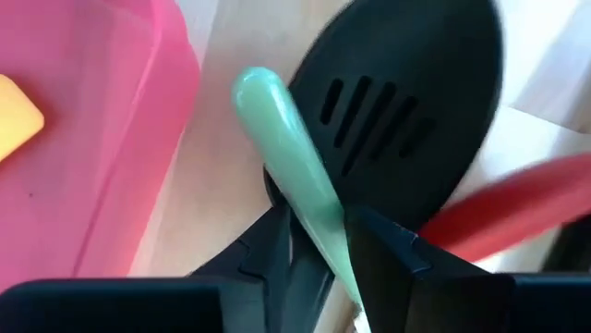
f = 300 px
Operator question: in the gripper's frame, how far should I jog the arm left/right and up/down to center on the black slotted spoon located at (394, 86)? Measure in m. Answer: The gripper should go 0.025m right and 0.044m up.
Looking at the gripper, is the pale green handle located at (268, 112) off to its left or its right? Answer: Should be left.
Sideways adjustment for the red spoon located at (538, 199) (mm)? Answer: Roughly 64mm right.
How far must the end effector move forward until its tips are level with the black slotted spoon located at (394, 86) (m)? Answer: Looks like 0.014m.
